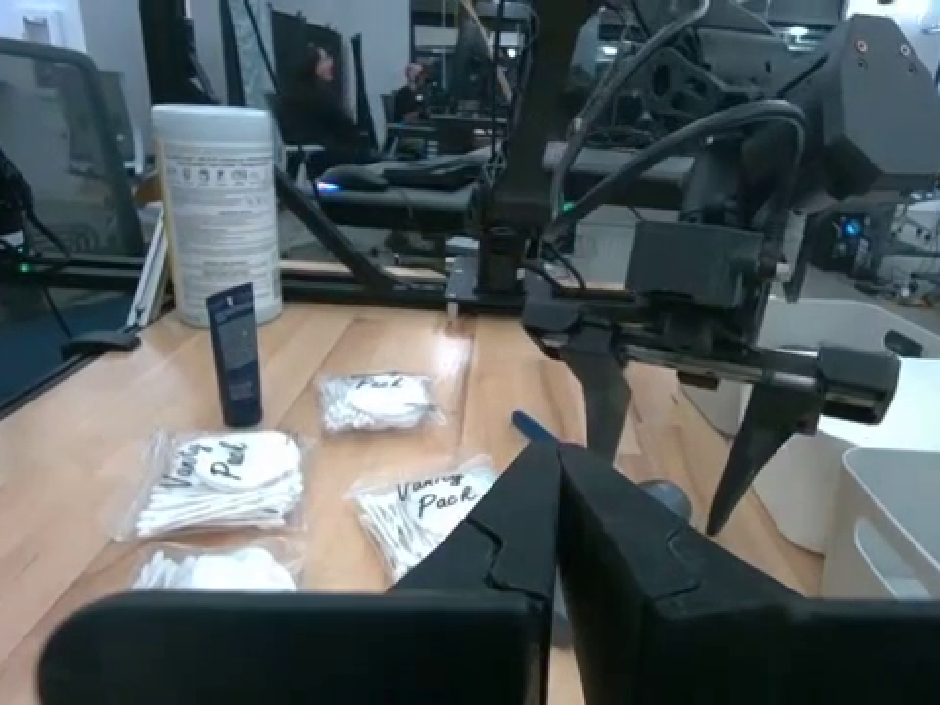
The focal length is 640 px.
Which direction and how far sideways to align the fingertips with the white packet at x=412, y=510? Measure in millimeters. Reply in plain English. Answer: Seen from the wrist camera, the white packet at x=412, y=510 is offset from the fingertips by 62 millimeters to the left.
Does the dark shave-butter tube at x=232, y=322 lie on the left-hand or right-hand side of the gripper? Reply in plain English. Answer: For alignment with the dark shave-butter tube at x=232, y=322, the direction of travel is left.
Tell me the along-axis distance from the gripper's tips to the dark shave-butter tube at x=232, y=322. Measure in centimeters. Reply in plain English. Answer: The approach depth from the fingertips to the dark shave-butter tube at x=232, y=322 is about 32.4 centimeters.
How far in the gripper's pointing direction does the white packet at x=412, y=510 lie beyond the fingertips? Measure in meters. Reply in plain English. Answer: Counting only the direction the gripper points, the white packet at x=412, y=510 is ahead of the jaw tips by 0.205 meters.
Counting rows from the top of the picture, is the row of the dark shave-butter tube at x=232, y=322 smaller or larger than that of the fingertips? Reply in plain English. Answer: The row number is smaller for the dark shave-butter tube at x=232, y=322.
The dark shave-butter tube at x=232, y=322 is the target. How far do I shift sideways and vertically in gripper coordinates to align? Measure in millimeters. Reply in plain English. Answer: The sideways and vertical offset from the gripper's axis to the dark shave-butter tube at x=232, y=322 is 201 millimeters to the left and 76 millimeters down.
